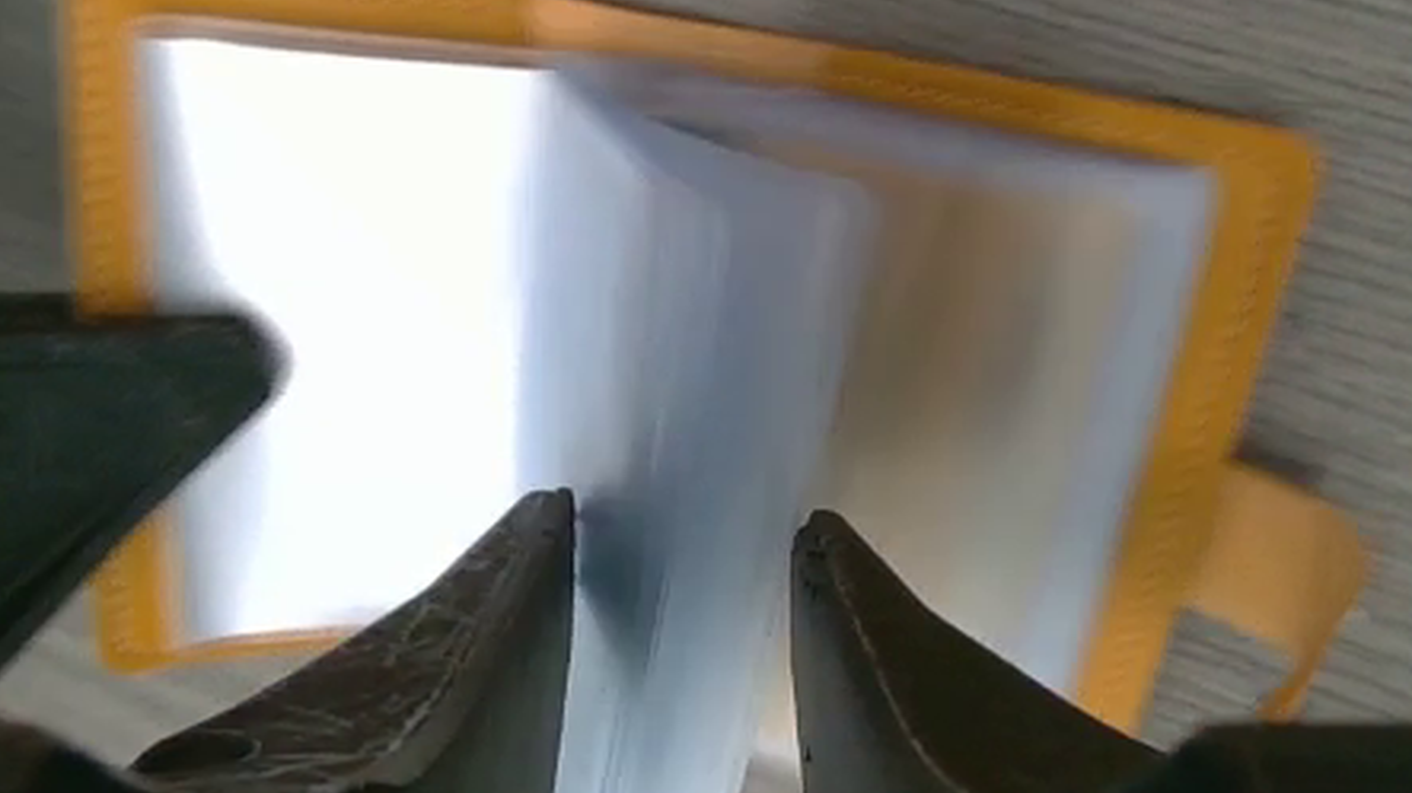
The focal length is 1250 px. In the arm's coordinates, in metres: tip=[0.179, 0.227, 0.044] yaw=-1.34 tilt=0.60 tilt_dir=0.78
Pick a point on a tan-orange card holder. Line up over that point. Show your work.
Tan-orange card holder: at (1222, 539)
Where the gripper would land: (709, 490)
Offset right in the image ~ 0.064 m
Offset up in the image ~ -0.005 m
Image right, in the arm's axes = (cos(yaw), sin(yaw)) = (cos(-1.34), sin(-1.34)) = (0.229, -0.973)
Image up, in the arm's axes = (-sin(yaw), cos(yaw)) = (0.973, 0.229)
Move = offset right * image right + offset up * image up = 0.064 * (0.229, -0.973) + (-0.005) * (0.973, 0.229) = (0.010, -0.063) m
New position = tip + move = (0.179, 0.227) + (0.010, -0.063) = (0.189, 0.164) m
Distance to move = sqrt(0.010**2 + (-0.063)**2) = 0.064 m
Lined up before the move (within 0.02 m)? 0.064 >= 0.02, so no
